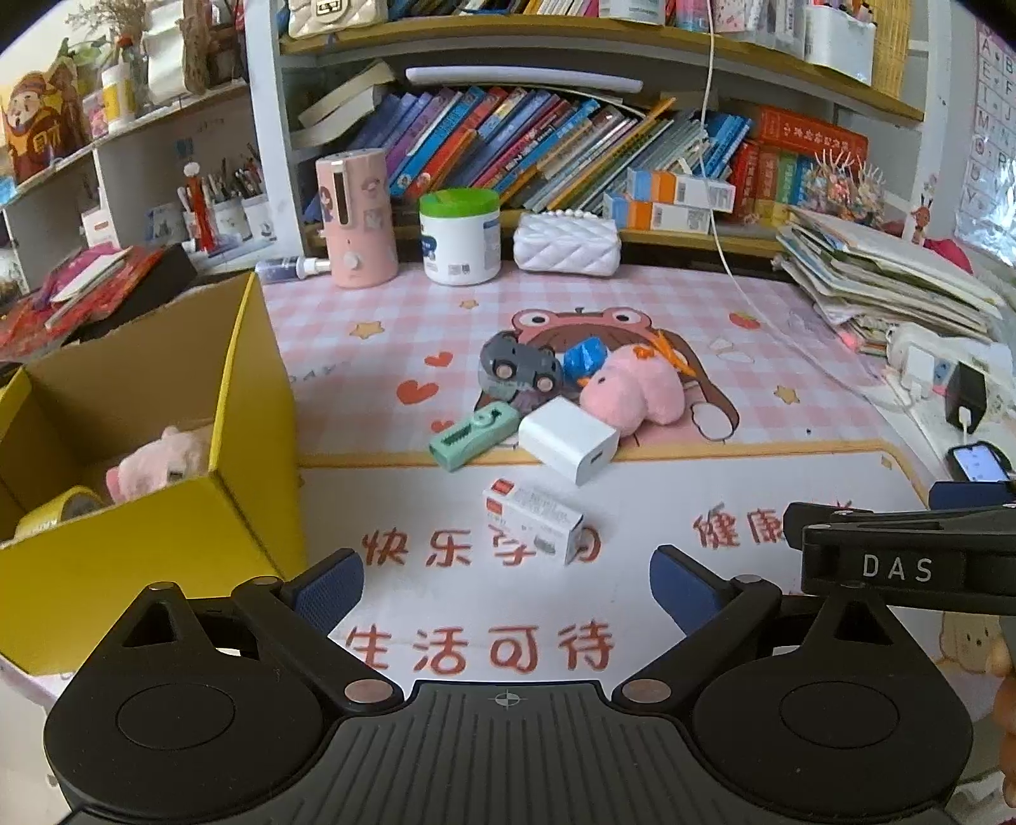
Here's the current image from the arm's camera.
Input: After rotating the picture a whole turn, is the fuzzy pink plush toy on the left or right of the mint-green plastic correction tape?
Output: right
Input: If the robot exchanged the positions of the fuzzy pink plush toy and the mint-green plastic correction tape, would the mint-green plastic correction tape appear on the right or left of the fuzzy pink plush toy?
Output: right
